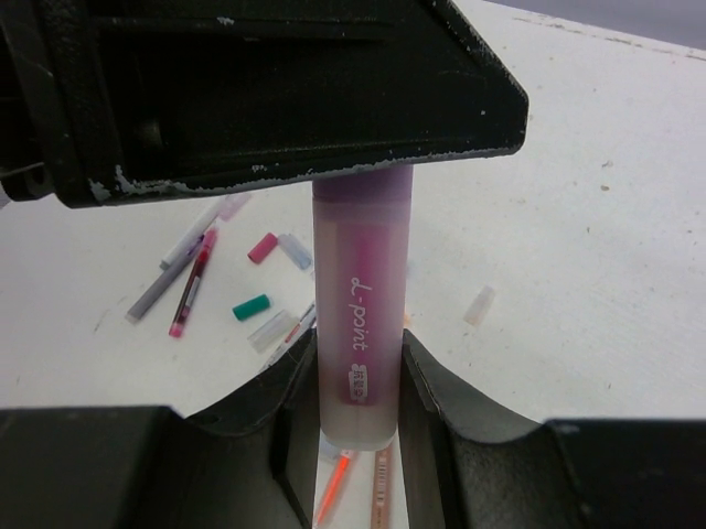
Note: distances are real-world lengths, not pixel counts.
Going straight from the spot at (405, 168) to the spot at (437, 509) covers 2.7 inches.
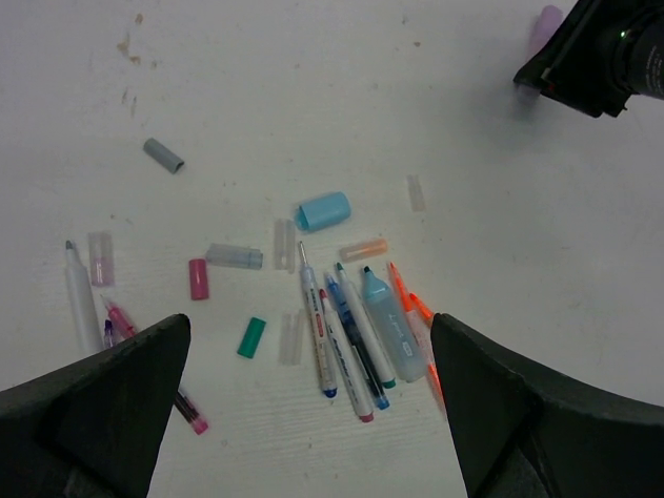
Going straight from the spot at (32, 132) to the spot at (538, 218) covers 17.6 inches.
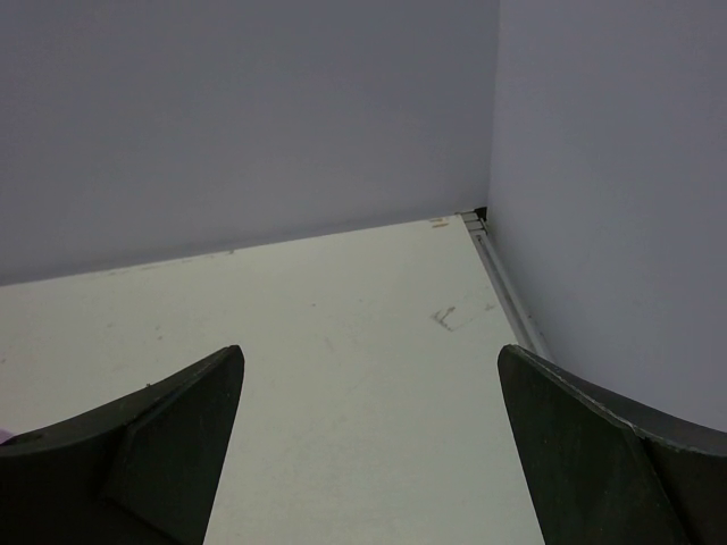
Going straight from the spot at (495, 204) to the spot at (27, 144) covers 31.0 inches.
